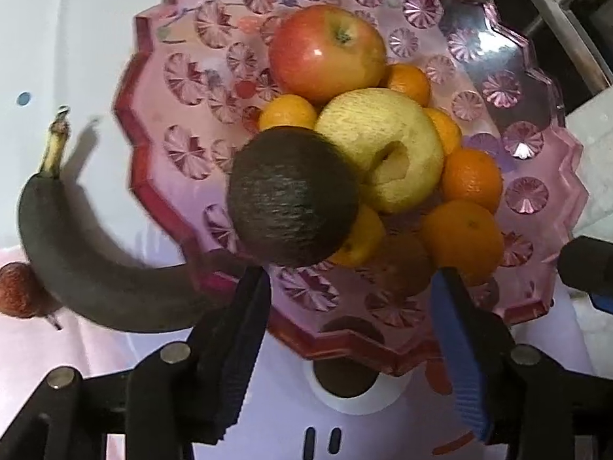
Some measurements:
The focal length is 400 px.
To pass between the shrivelled brown fruit at pixel (14, 294) and the dark avocado without going around either, which side of the shrivelled brown fruit at pixel (14, 294) should the fingers skim past, right or left? Answer: right
When swapping the shrivelled brown fruit at pixel (14, 294) and the dark avocado, which object travels toward the left of the frame: the shrivelled brown fruit at pixel (14, 294) or the dark avocado? Answer: the dark avocado
If an editor dragged the two together until they overlapped, respecting occlusion by depth, which of the shrivelled brown fruit at pixel (14, 294) or the red apple would stay fully visible? Answer: the shrivelled brown fruit
